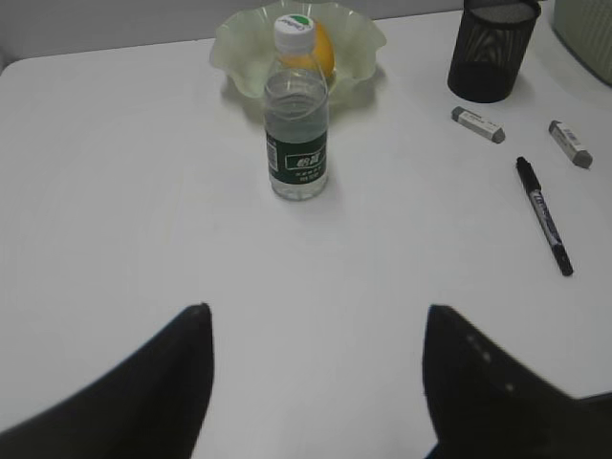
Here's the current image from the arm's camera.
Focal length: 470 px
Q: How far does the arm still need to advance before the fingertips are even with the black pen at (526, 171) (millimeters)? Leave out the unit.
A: 357
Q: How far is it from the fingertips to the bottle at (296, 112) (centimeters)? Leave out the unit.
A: 29.5
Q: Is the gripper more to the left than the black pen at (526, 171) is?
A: yes
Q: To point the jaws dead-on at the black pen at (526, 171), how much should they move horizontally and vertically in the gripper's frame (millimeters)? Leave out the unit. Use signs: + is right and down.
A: 216, 59
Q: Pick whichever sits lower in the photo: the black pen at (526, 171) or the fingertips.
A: the fingertips
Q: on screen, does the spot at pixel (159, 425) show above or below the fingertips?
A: below
